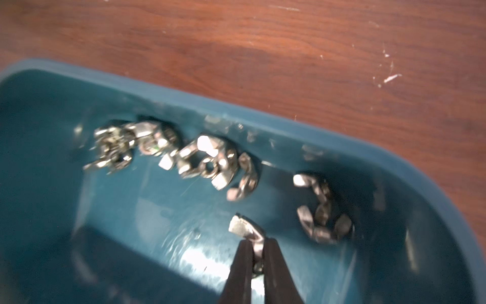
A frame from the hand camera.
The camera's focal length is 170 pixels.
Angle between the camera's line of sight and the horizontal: 76°
